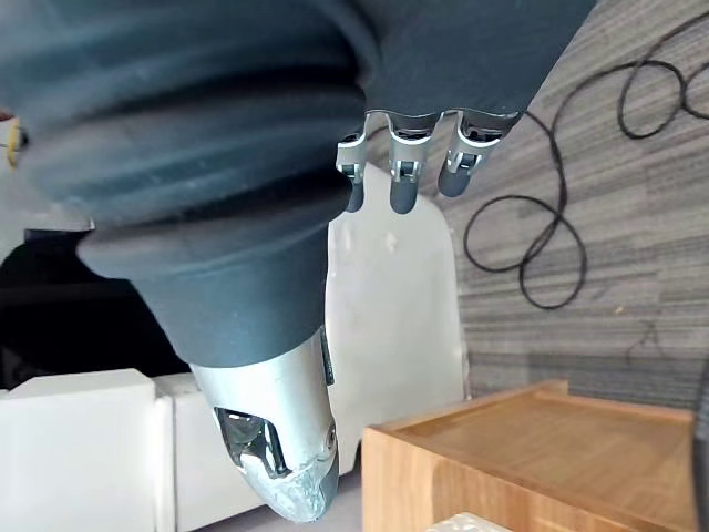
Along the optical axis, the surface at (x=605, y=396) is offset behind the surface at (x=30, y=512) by 21.8cm.
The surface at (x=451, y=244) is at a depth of 79.4cm.
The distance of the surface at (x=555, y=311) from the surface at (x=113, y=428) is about 68.4cm.
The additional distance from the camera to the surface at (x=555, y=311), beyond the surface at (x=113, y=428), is 23.6cm.
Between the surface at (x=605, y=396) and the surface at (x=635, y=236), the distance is 25.6cm.
